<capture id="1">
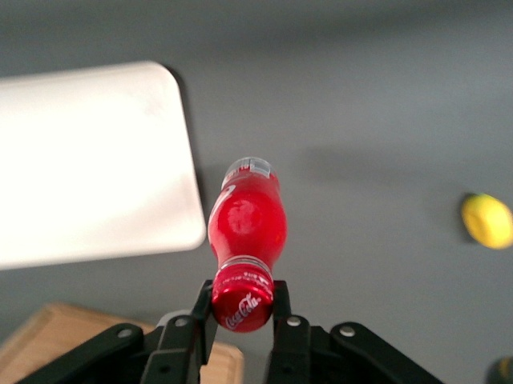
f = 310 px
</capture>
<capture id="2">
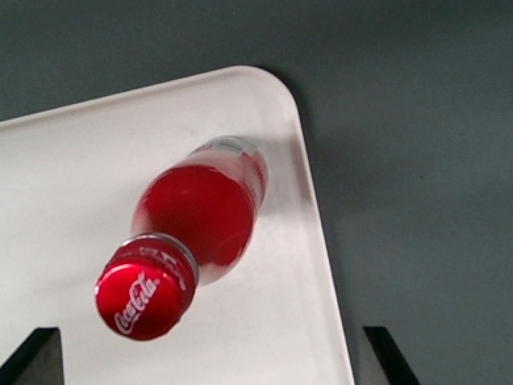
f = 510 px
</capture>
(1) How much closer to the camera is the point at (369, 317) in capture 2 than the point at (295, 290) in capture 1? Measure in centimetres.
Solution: 17.5 cm
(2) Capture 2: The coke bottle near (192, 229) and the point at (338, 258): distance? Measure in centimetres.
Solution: 16.1 cm
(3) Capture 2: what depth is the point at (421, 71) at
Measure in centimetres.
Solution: 29.8 cm
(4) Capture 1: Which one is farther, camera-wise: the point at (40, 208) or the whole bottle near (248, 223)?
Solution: The point at (40, 208)
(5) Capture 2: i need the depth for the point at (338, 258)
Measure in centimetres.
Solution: 32.6 cm
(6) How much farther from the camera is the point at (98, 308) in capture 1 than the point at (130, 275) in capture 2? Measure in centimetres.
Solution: 37.2 cm
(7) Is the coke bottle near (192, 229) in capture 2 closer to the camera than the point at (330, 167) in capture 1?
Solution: Yes
